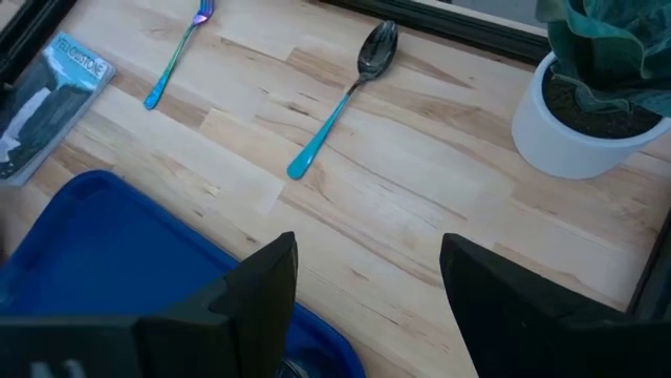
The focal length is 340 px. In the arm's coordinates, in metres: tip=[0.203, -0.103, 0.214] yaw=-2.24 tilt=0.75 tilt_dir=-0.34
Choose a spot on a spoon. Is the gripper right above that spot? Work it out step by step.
Spoon: at (379, 50)
Going straight down, the gripper lands at: (423, 293)
Gap right in the image ≈ -0.027 m
Gap up in the image ≈ 0.259 m
Image right, in the arm's axes = (cos(yaw), sin(yaw)) = (cos(-2.24), sin(-2.24)) = (-0.620, -0.784)
Image up, in the arm's axes = (-sin(yaw), cos(yaw)) = (0.784, -0.620)
Move = gap right * image right + gap up * image up = -0.027 * (-0.620, -0.784) + 0.259 * (0.784, -0.620) = (0.220, -0.139) m
Target = tip + move = (0.203, -0.103) + (0.220, -0.139) = (0.423, -0.242) m
Length of the move = sqrt(0.220^2 + (-0.139)^2) = 0.260 m
Lined up (within 0.02 m)? 0.260 >= 0.02, so no
